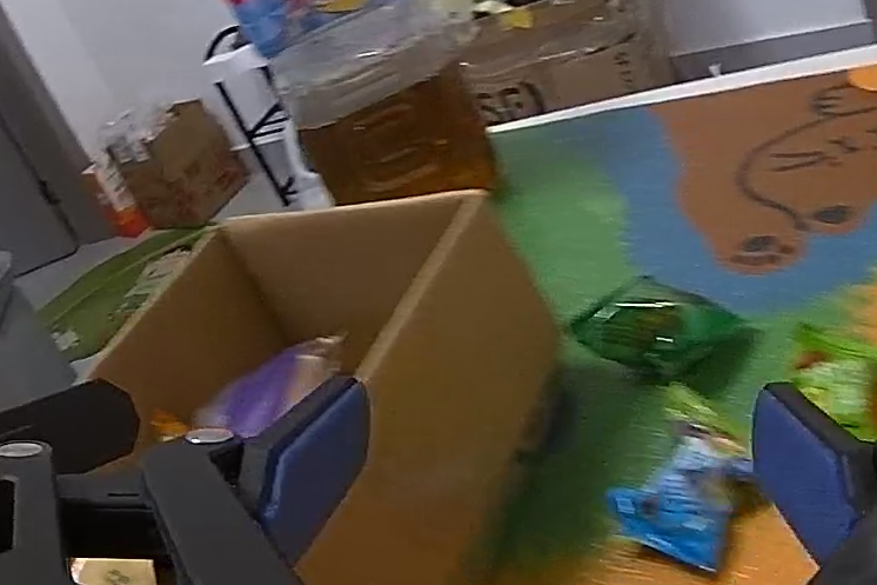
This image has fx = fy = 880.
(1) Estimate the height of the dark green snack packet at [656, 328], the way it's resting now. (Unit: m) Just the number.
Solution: 0.032
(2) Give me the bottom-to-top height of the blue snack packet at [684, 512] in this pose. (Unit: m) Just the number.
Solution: 0.028
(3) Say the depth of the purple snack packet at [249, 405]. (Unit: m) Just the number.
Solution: 0.311
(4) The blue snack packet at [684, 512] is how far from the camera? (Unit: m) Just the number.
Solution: 0.265
